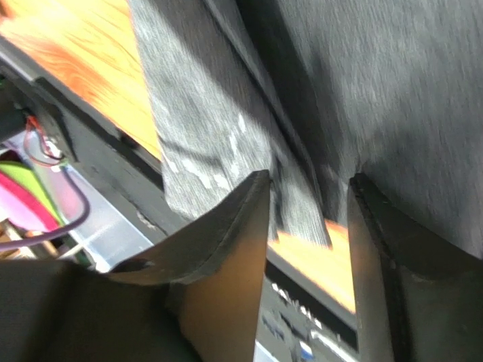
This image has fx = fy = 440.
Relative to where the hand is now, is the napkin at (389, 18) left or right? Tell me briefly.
To line up with the napkin at (389, 18), the gripper must shift right.

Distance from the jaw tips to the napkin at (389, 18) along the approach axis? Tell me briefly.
Along the tool axis, the napkin at (389, 18) sits beyond the tool tip by 10 millimeters.

